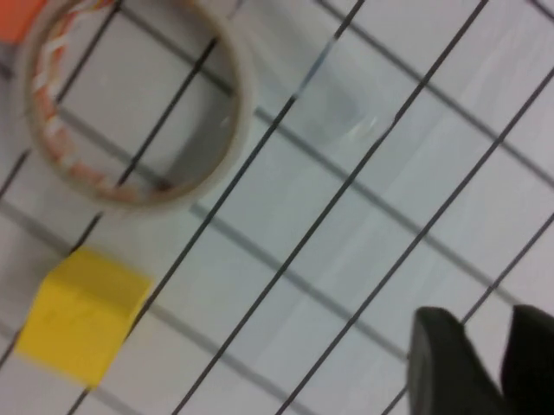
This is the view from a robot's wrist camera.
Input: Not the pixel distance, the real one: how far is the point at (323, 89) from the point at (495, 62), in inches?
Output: 2.8 in.
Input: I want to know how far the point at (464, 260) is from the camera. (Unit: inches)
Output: 9.2 in.
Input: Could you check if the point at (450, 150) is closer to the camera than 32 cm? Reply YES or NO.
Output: YES.
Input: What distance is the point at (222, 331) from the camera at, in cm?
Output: 24.3 cm.
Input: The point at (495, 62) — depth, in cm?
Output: 21.7 cm.
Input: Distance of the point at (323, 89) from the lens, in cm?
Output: 22.1 cm.
